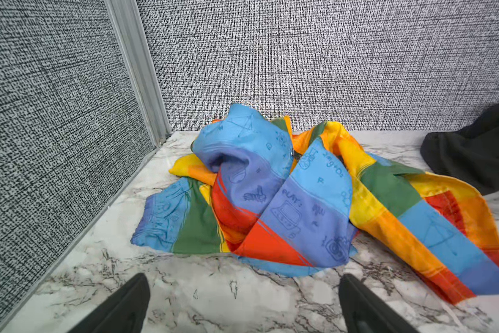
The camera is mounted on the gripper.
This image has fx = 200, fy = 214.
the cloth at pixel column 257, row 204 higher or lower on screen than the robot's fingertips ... higher
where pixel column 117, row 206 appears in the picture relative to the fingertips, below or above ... above
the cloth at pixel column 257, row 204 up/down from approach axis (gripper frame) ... 2.2 cm down
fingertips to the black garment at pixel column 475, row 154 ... 38.0 cm
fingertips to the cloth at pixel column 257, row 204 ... 9.4 cm
